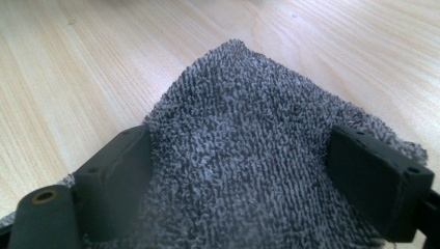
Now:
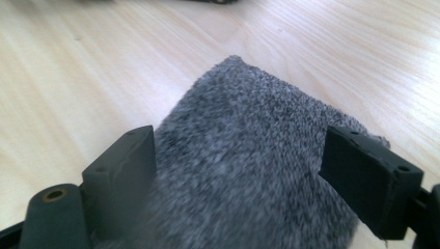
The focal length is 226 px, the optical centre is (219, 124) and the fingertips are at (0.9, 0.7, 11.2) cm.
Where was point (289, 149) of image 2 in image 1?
[294, 155]
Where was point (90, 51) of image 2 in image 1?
[82, 36]
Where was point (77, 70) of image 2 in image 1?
[66, 55]
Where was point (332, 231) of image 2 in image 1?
out of view
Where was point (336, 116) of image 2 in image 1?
[357, 117]
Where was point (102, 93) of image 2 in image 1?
[90, 82]
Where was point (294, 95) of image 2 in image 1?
[304, 89]
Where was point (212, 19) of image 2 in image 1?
[217, 3]
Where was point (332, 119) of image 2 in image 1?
[351, 120]
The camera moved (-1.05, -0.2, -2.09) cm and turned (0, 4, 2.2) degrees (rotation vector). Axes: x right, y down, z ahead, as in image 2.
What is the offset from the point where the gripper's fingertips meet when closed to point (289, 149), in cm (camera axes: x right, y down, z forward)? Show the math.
Match in image 1: (294, 155)
Lens distortion: small
With the camera's turn undone = (294, 155) rotated by (0, -4, -2.2) degrees = (278, 152)
Parallax in x = 278 - 289 = -11 px
Pixels from centre = 278 - 219 = 59 px
Depth = (focal length * move right - pixels from centre * move ahead) / parallax = (226 * (-1.05) - 59 * (-2.09)) / (-11) = (-237.3 - (-123.31)) / (-11) = -113.99 / (-11) = 10.4 cm
Right of the camera = (x - centre x) * depth / focal length = (289 - 219) * 10.4 / 226 = 3.2 cm
Down from the camera = (y - centre y) * depth / focal length = (149 - 124) * 10.4 / 226 = 1.2 cm
From the fingertips = (right, down, depth) - fingertips = (3.2, 1.2, 10.4) - (0.9, 0.7, 11.2) = (2.3, 0.5, -0.8) cm
Between the fingers? maybe
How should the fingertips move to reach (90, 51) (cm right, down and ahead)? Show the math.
Match in image 1: (82, 36)
Lens distortion: small
With the camera's turn undone = (82, 36) rotated by (0, -4, -2.2) degrees = (56, 38)
Parallax in x = 56 - 90 = -34 px
Pixels from centre = 56 - 219 = -163 px
Depth = (focal length * move right - pixels from centre * move ahead) / parallax = (226 * (-1.05) - (-163) * (-2.09)) / (-34) = (-237.3 - 340.67) / (-34) = -577.97 / (-34) = 17.0 cm
Right of the camera = (x - centre x) * depth / focal length = (90 - 219) * 17.0 / 226 = -9.7 cm
Down from the camera = (y - centre y) * depth / focal length = (51 - 124) * 17.0 / 226 = -5.5 cm
From the fingertips = (right, down, depth) - fingertips = (-9.7, -5.5, 17.0) - (0.9, 0.7, 11.2) = (-10.6, -6.2, 5.8) cm
Between the fingers? no
